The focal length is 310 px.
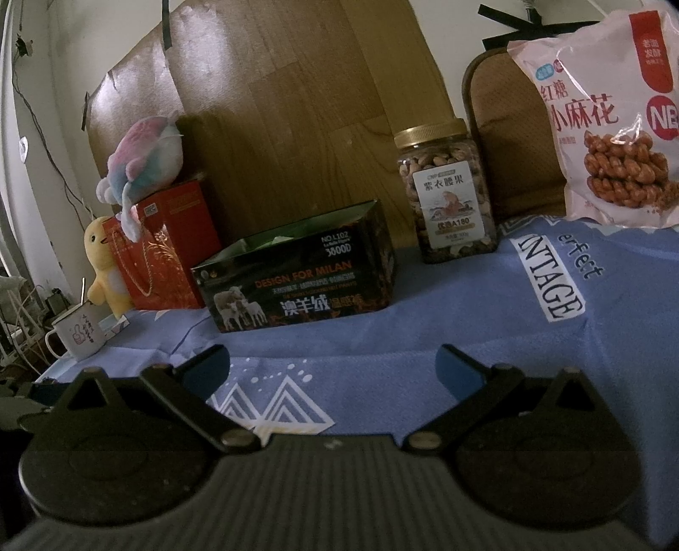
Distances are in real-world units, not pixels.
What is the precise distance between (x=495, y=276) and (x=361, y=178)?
0.249m

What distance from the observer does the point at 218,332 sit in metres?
0.343

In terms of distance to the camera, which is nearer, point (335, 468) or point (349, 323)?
point (335, 468)

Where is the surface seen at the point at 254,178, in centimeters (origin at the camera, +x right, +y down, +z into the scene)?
(-12.6, -14.9, 48.8)

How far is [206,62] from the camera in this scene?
0.412 meters

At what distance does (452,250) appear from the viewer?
333mm

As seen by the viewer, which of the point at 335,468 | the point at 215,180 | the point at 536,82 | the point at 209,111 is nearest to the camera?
the point at 335,468

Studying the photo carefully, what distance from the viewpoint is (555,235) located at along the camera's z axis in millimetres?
248

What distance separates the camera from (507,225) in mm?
349

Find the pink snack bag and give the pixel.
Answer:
(611,119)

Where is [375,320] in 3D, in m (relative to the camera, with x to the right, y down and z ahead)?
(0.037, 0.043, 0.266)

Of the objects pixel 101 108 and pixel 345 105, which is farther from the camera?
pixel 101 108

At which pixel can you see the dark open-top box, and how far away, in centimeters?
(297, 280), 29.2 centimeters

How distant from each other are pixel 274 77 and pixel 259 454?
47.6 cm

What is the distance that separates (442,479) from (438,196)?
0.308 m

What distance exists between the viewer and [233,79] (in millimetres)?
416

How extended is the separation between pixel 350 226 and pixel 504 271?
0.487 ft

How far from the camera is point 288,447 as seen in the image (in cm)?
5.4

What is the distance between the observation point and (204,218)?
49.3 cm
